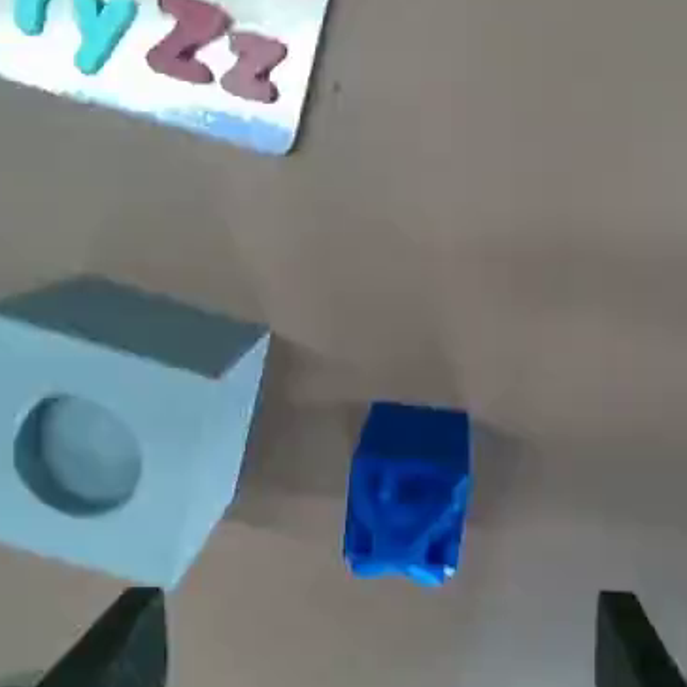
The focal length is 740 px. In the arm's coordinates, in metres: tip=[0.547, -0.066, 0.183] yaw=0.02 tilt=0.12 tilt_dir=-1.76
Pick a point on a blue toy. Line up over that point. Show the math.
Blue toy: pixel (410, 489)
Spot straight below the gripper: (422, 375)
Offset right in the image ≈ -0.002 m
Offset up in the image ≈ -0.026 m
Image right, in the arm's axes = (cos(yaw), sin(yaw)) = (cos(0.02), sin(0.02)) = (1.000, 0.020)
Image up, in the arm's axes = (-sin(yaw), cos(yaw)) = (-0.020, 1.000)
Move = offset right × image right + offset up × image up = -0.002 × (1.000, 0.020) + (-0.026) × (-0.020, 1.000) = (-0.001, -0.026) m
Goal = tip + move = (0.547, -0.066) + (-0.001, -0.026) = (0.546, -0.092) m
Distance to move = √((-0.001)² + (-0.026)²) = 0.026 m
Lined up already (within 0.02 m)? 0.026 ≥ 0.02, so no
